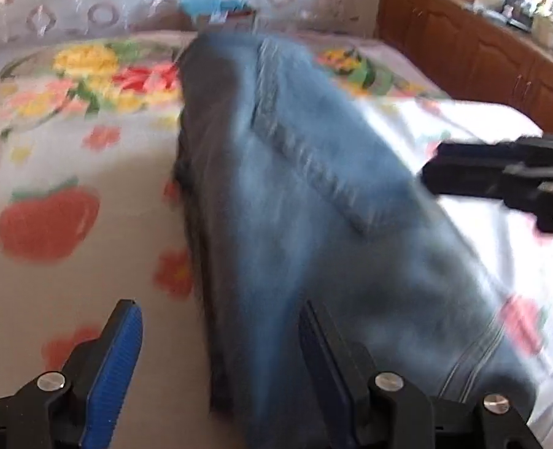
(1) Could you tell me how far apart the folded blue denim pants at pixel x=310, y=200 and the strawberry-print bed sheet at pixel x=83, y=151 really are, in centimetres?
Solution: 20.5 cm.
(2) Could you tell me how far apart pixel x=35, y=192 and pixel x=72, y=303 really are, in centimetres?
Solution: 10.7 cm.
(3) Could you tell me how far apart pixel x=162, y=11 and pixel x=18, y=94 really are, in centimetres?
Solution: 109.3 cm.
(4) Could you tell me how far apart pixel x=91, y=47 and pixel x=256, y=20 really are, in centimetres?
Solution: 102.9 cm.
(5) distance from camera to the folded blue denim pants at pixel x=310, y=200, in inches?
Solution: 7.1 in.
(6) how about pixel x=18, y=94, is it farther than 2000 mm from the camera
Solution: Nope.
